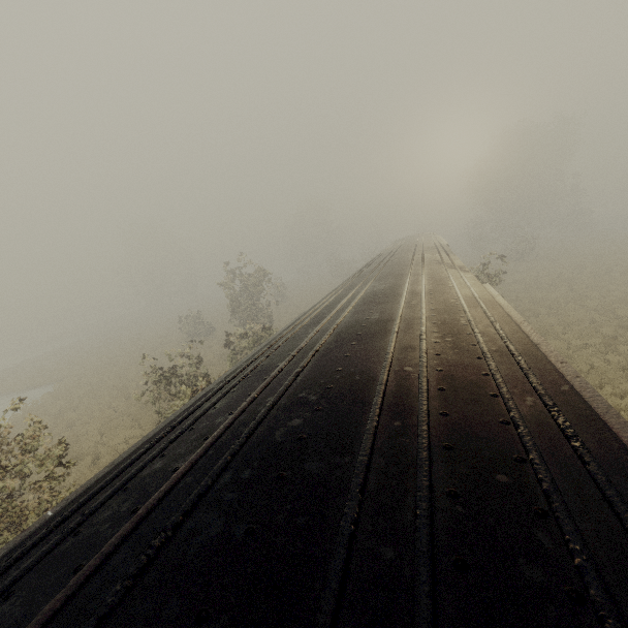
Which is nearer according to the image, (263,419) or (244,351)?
(263,419)

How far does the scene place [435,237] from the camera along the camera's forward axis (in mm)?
20960

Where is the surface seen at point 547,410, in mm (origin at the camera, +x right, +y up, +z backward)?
(1479, -613, -2066)

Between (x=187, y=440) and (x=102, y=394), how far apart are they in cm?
2275

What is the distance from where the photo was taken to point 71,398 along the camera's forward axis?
22500 mm

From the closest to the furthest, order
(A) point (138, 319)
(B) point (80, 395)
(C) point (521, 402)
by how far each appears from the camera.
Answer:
(C) point (521, 402)
(B) point (80, 395)
(A) point (138, 319)

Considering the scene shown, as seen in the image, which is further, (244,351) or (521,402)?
(244,351)

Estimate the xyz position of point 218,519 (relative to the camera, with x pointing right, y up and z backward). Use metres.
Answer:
(-0.45, -0.97, -1.55)

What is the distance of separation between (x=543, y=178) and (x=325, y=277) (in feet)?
109

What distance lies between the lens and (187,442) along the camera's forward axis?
8.25ft

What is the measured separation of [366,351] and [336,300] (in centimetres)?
372

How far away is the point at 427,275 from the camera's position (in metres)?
7.22

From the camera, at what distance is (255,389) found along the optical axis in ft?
10.3

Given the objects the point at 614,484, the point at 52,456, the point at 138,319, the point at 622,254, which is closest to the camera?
the point at 614,484

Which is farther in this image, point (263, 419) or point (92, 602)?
point (263, 419)

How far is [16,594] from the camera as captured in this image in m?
1.54

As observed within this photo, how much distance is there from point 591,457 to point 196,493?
79.4 inches

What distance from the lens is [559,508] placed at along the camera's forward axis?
1.35 m

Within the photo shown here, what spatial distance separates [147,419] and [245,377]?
15.0m

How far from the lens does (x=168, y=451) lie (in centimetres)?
249
